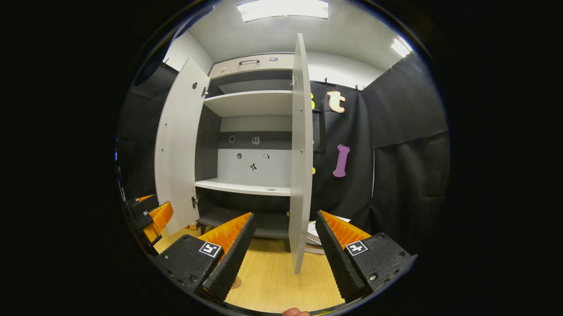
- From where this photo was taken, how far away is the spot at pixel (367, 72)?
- ~132.4cm.
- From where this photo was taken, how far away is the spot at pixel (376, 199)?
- ~104.6cm.
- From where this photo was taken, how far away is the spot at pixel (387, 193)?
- ~93.1cm.
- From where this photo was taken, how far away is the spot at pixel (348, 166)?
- ~112.9cm.
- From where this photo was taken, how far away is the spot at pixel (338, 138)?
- ~109.3cm.
